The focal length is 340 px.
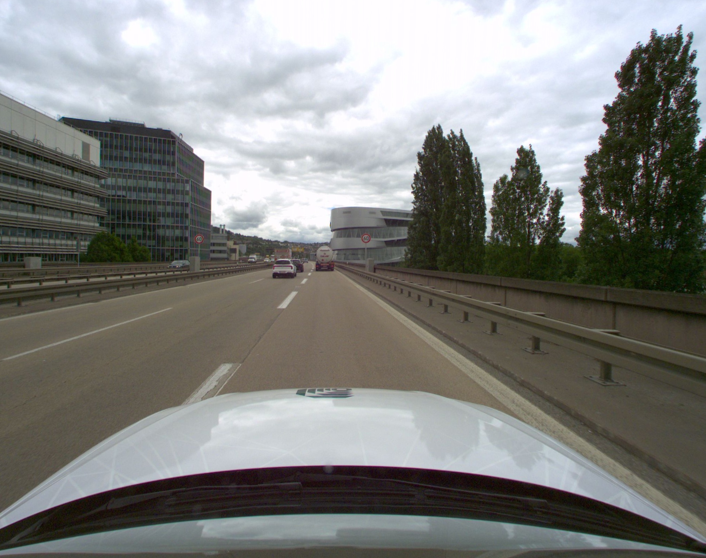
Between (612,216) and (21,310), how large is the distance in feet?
85.3

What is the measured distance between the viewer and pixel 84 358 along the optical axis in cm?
511

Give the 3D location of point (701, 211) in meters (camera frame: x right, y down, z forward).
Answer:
(15.72, -3.11, 17.08)

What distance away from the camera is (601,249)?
17824mm

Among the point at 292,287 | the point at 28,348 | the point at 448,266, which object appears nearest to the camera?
the point at 28,348

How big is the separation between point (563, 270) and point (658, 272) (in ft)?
36.0

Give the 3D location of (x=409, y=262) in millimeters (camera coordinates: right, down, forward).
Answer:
(7660, -2369, 48961)

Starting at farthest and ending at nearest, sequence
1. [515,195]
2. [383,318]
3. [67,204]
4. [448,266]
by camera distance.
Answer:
[67,204], [448,266], [515,195], [383,318]

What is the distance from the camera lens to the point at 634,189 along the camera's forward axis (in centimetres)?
1879

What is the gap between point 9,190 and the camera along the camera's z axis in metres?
47.8

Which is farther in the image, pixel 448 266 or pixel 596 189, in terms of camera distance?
pixel 448 266

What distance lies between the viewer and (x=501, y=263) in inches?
1079

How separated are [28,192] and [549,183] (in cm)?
7552

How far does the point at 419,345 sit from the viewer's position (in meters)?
6.36

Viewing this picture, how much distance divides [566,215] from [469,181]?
1138 centimetres

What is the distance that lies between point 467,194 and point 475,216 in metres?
2.51

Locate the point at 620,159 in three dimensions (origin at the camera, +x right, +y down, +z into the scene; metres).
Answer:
(12.80, -5.76, 17.61)

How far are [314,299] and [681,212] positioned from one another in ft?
54.5

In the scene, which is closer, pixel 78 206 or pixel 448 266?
pixel 448 266

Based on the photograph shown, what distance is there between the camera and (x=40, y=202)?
5333 centimetres

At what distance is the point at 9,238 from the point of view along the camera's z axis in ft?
163

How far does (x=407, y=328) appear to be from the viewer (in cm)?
792

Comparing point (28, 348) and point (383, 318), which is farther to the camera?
point (383, 318)
